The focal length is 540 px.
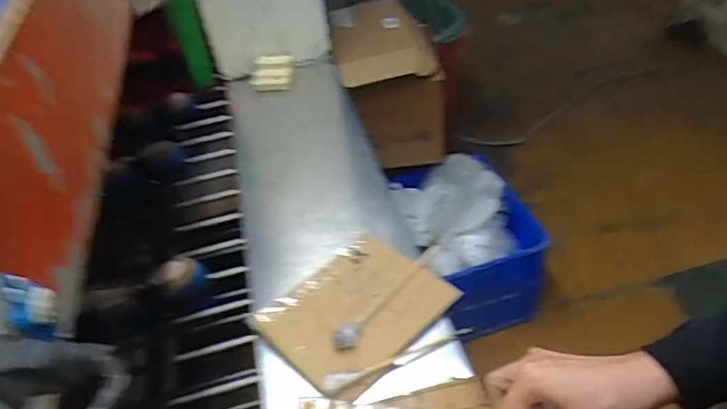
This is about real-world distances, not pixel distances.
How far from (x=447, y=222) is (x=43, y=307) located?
1.28m

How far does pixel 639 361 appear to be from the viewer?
1.244ft

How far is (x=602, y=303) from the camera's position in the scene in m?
1.63

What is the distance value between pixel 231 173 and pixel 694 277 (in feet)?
4.77

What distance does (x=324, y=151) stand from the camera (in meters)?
0.99

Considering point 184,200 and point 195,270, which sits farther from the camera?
point 184,200

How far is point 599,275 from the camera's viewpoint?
5.928 feet

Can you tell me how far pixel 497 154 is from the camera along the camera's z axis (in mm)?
2178

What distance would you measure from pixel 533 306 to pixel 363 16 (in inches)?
37.08

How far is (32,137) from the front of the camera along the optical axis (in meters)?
0.27

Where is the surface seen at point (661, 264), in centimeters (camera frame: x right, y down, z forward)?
(103.5, 20.6, 188.5)

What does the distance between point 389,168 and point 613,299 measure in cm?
78.3

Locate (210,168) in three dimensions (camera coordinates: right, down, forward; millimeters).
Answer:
(-296, -70, 1050)

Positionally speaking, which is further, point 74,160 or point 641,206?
point 641,206

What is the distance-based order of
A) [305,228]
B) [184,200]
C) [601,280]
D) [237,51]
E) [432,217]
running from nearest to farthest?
[305,228], [184,200], [237,51], [432,217], [601,280]

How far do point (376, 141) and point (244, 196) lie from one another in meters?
0.58

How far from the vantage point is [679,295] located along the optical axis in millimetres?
1627

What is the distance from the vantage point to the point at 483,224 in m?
1.45

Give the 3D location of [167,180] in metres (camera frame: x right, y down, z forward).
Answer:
(-0.371, -0.045, 1.030)

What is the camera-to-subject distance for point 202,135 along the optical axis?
1.14 m

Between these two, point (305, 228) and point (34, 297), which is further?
point (305, 228)

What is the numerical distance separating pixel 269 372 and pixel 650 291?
4.523 ft

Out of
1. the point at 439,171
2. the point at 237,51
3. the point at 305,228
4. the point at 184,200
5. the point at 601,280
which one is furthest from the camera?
the point at 601,280
